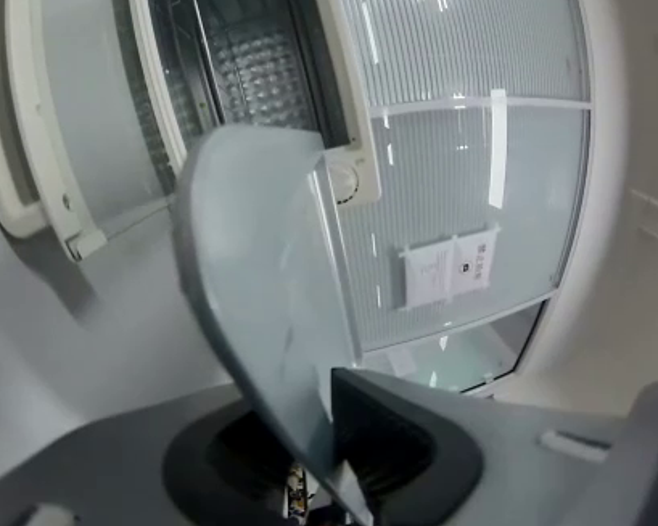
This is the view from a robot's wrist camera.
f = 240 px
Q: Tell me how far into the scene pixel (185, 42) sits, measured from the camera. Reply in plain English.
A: Around 29 centimetres.
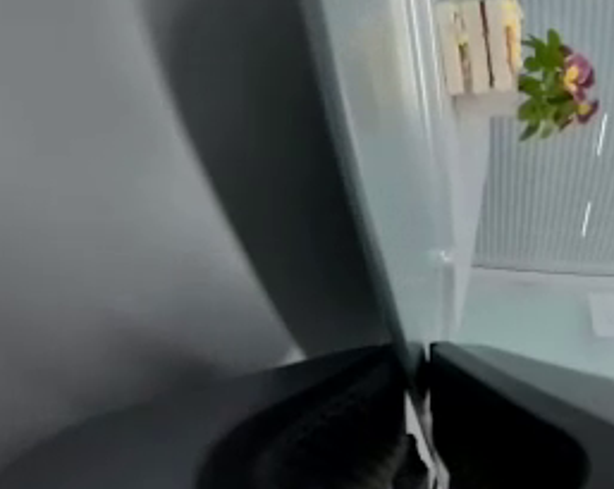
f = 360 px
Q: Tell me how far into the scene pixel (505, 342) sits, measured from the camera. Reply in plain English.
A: Around 147 centimetres.
